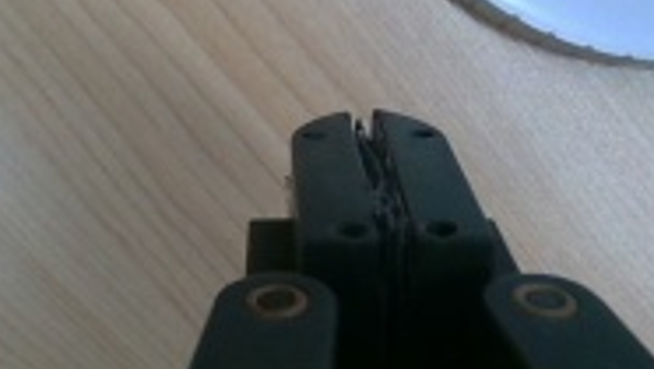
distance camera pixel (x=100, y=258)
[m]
0.218 m.
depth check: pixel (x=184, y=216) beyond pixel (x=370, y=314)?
Yes.
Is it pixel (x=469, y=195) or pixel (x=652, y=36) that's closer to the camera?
Pixel (x=469, y=195).
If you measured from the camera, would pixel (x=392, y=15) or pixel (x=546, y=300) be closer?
Pixel (x=546, y=300).
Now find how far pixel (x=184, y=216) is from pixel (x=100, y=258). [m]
0.028 m.
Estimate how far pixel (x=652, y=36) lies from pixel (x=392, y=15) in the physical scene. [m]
0.066 m.
